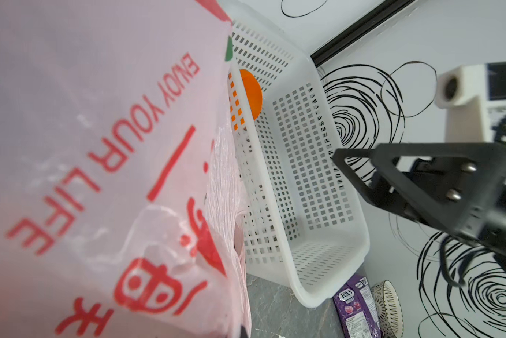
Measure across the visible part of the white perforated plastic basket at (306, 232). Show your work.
Actual size ≈ 36.5 cm
Edge pixels: (284, 36), (313, 307)
Size in the image = sqrt((313 - 284)^2 + (307 - 36)^2) = 273 px
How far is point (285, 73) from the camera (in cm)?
45.1
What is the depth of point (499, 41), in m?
0.49
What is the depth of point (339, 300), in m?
0.49
